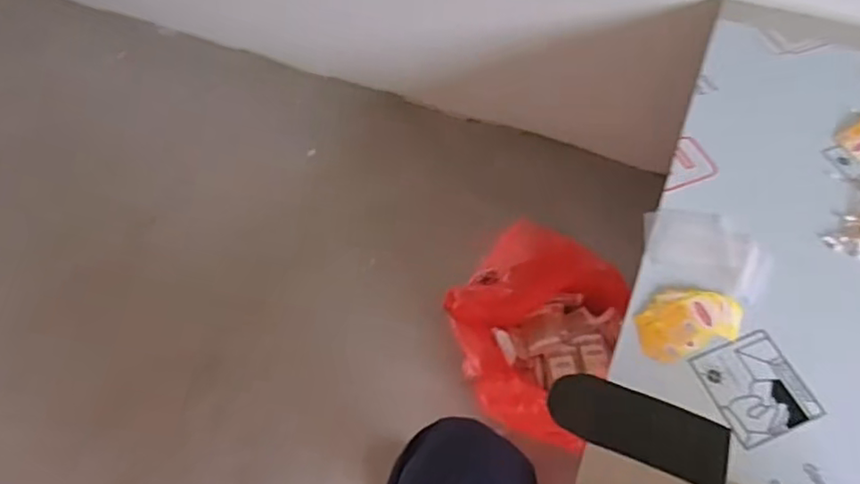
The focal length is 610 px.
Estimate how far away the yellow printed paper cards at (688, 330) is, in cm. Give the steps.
Edges: (636, 332), (742, 307)
Real size ≈ 11.1 cm
Size in the image = √((742 - 636)² + (332 - 307)²) = 109 px
Depth = focal length × real size / size in the image = 610 × 11.1 / 109 = 62.1 cm
